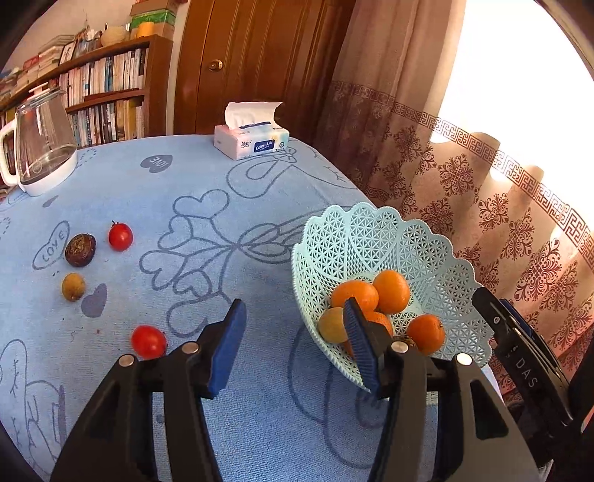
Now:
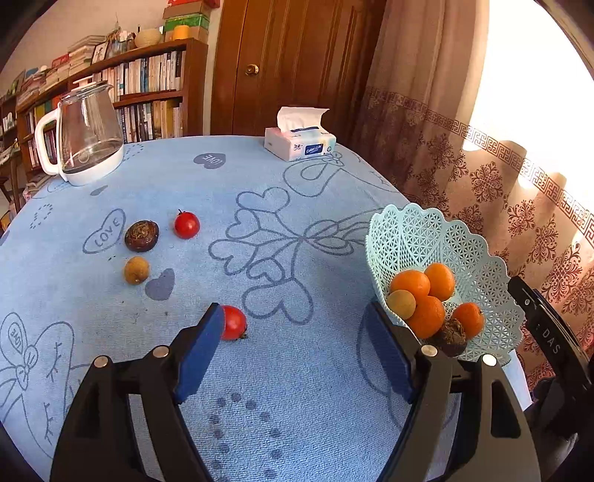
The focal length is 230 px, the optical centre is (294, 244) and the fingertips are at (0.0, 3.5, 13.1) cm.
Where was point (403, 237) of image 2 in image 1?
[351, 241]
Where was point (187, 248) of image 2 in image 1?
[120, 261]
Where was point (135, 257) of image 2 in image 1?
[71, 273]
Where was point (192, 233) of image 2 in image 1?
[125, 245]
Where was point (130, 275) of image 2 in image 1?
[66, 292]
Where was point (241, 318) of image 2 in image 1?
[161, 338]
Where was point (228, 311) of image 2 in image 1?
[148, 331]
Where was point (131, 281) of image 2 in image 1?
[68, 298]
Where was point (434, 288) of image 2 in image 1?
[383, 300]
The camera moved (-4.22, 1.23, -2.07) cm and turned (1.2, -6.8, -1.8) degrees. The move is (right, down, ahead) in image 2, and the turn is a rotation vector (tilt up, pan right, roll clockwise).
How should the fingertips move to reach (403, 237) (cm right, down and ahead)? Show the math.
Same point in image 1: (351, 241)
Lens distortion: too large to triangulate
Estimated depth: about 26.1 cm
Right of the camera: about 13.5 cm
Down from the camera: about -0.8 cm
Offset = (right, down, depth) - fingertips = (13.5, -0.8, 26.1) - (0.0, 3.5, 13.1) = (13.5, -4.3, 13.0) cm
Between the fingers? no
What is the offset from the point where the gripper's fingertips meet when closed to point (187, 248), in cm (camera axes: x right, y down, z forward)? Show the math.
Same point in image 1: (120, 261)
Lens distortion: too large to triangulate
Estimated depth: about 22.5 cm
Right of the camera: about -11.3 cm
Down from the camera: about 0.4 cm
Offset = (right, down, depth) - fingertips = (-11.3, 0.4, 22.5) - (0.0, 3.5, 13.1) = (-11.3, -3.1, 9.4) cm
Between the fingers? no
